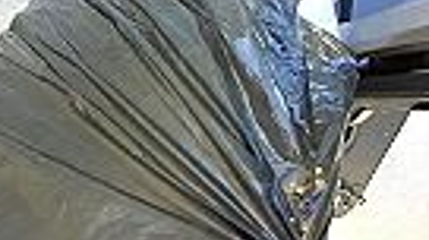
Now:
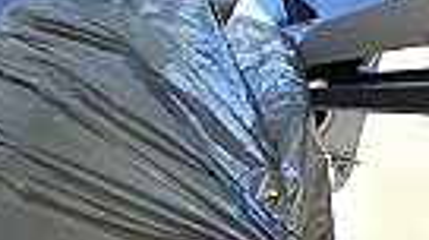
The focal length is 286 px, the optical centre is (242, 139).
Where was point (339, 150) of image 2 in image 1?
[349, 179]
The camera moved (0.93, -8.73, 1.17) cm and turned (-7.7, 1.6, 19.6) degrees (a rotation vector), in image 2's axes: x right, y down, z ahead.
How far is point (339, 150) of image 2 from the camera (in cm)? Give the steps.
In image 1: (349, 179)
Lens distortion: small
With the camera's turn undone = (349, 179) rotated by (7.7, -1.6, -19.6) degrees = (341, 105)
Parallax in y = 105 - 150 = -45 px
Pixels from centre = 105 - 139 = -34 px
Depth = (focal length · move down - pixels from centre · move ahead) / parallax = (286 · (-8.73) - (-34) · 1.17) / (-45) = (-2496.78 - (-39.78)) / (-45) = -2457 / (-45) = 54.6 cm
